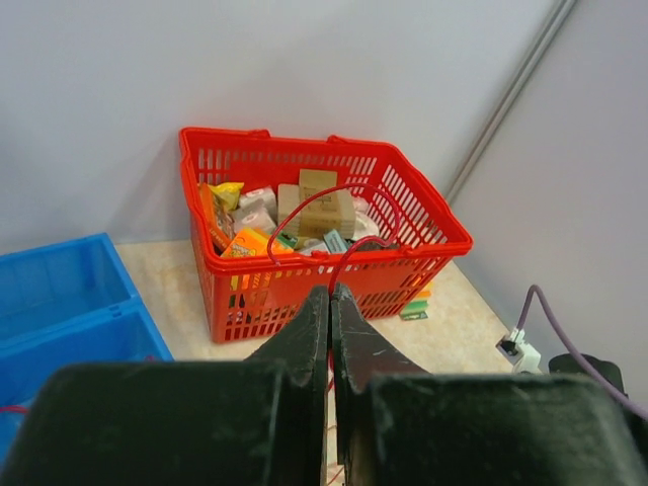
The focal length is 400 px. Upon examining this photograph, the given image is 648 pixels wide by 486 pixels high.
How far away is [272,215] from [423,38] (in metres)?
0.43

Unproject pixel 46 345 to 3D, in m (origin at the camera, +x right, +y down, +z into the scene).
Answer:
(-0.348, 0.126, 0.481)

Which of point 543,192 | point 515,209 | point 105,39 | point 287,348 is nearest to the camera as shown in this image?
point 287,348

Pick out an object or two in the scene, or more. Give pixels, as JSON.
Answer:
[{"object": "single red cable", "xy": [308, 200]}]

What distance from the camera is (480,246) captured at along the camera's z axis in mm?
1028

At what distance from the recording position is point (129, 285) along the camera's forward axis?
1.848 ft

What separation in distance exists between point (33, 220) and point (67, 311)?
0.17 metres

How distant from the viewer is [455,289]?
95.0 centimetres

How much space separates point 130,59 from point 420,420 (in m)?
0.66

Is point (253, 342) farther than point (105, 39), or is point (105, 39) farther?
point (253, 342)

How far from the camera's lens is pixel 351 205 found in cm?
78.6

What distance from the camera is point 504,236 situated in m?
0.96

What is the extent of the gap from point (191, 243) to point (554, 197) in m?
0.77

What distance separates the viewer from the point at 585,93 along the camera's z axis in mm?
776

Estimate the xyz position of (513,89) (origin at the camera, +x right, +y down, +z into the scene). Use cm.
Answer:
(41.8, -34.9, 88.9)

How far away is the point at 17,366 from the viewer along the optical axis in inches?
18.81

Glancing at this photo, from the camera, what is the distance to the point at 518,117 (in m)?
0.91

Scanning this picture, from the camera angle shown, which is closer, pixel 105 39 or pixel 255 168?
pixel 105 39
